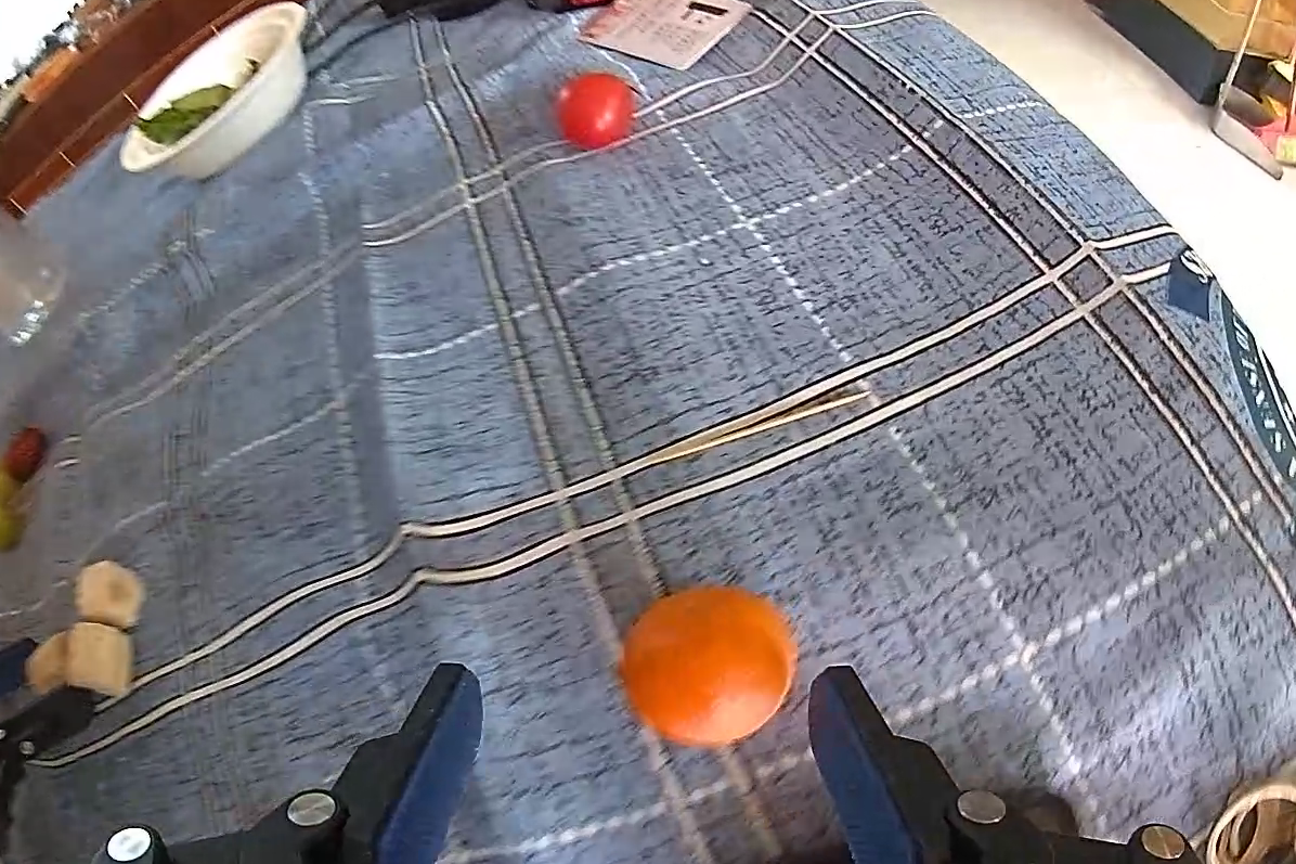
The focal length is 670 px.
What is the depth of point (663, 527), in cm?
17.0
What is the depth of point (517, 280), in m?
0.218
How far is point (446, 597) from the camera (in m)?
0.169
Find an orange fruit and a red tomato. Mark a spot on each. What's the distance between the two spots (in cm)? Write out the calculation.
Orange fruit: pixel (711, 656), depth ~ 12.8 cm
Red tomato: pixel (597, 103), depth ~ 22.3 cm
Difference in the image plane ~ 18.6 cm
Depth difference = 22.3 - 12.8 = 9.5 cm
Total distance = sqrt(difference in the image plane**2 + depth difference**2) = sqrt(18.6**2 + 9.5**2) = 20.9 cm
